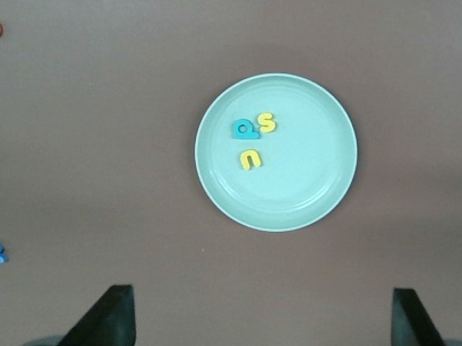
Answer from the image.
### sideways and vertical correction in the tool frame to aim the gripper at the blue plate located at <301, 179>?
Move 2.2 centimetres right and 3.9 centimetres down.

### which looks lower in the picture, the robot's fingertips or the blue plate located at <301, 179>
The robot's fingertips are lower in the picture.

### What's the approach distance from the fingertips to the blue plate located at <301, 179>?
About 39.8 centimetres along the axis.

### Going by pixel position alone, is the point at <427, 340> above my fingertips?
No.

